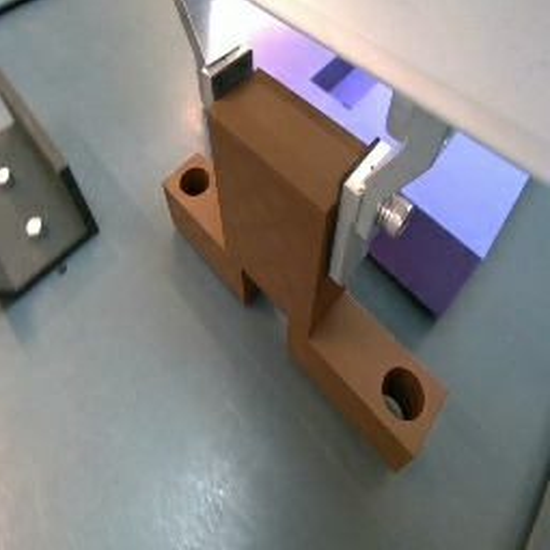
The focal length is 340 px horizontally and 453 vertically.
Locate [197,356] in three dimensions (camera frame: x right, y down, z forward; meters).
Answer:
(-0.046, 0.037, 0.199)

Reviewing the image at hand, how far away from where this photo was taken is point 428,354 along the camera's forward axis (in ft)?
0.670

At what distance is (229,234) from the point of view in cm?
17.4

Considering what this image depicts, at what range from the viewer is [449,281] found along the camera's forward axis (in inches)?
7.37

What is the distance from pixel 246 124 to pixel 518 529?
0.638 feet

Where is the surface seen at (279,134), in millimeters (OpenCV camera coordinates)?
(2, -39, 125)

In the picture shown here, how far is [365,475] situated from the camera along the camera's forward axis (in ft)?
0.578

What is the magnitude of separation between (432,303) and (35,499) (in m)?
0.231

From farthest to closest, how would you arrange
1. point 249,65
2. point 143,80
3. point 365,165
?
point 143,80 → point 249,65 → point 365,165

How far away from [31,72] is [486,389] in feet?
1.358

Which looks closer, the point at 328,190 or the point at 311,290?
the point at 328,190

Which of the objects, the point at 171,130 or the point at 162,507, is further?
the point at 171,130

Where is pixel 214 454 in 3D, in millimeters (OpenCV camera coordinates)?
(-32, 71, 178)

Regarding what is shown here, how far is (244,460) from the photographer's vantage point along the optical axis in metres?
0.177

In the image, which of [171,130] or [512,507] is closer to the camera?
[512,507]

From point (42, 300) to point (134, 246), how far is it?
0.062 m

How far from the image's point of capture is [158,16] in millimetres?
349

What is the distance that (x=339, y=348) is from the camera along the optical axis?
167 millimetres

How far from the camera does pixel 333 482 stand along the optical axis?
6.86 inches

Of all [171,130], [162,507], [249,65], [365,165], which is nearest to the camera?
[365,165]

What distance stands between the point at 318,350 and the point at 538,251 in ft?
0.601

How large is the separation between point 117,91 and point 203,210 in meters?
0.165

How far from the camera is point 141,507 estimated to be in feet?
0.545
